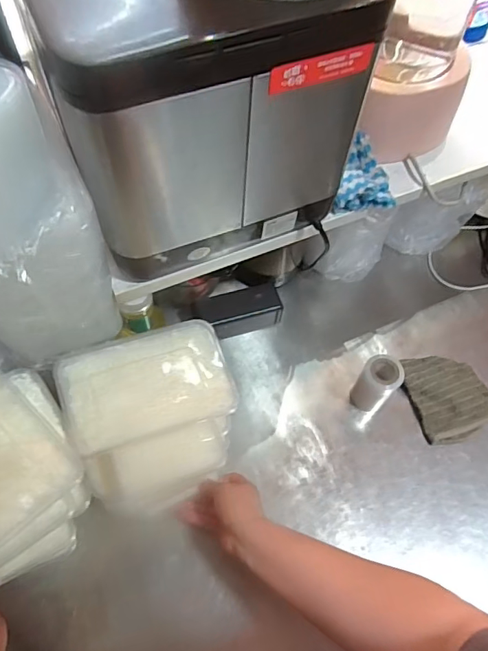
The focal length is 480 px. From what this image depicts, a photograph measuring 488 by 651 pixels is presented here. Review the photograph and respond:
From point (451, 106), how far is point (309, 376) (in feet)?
1.259

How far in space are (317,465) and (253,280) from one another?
31.0cm

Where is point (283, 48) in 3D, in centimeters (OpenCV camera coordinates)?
(2.8, -19.3, 36.7)

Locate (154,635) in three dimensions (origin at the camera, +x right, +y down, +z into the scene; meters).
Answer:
(-0.108, 0.374, 0.536)

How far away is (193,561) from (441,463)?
0.365 m

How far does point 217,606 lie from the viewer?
540mm

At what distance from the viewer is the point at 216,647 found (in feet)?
1.713

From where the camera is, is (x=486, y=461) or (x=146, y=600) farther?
(x=486, y=461)

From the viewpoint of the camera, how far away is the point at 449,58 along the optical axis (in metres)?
0.577

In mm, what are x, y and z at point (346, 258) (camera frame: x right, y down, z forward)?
(154, -96, 740)

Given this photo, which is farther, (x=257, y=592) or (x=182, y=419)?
(x=257, y=592)

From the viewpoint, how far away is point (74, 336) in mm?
498

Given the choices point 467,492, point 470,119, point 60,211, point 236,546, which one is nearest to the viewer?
point 60,211

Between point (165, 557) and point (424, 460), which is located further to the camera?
point (424, 460)

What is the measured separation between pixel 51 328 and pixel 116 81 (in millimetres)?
234

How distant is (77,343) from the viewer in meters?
0.511

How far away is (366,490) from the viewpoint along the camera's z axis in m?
0.633

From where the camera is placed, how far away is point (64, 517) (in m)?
0.460

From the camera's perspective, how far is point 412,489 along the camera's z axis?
0.634 meters

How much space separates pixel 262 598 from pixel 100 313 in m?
0.383

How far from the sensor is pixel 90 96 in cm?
33.5

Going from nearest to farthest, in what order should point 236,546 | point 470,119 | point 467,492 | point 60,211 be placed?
point 60,211 → point 236,546 → point 467,492 → point 470,119

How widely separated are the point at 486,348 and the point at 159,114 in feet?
1.925
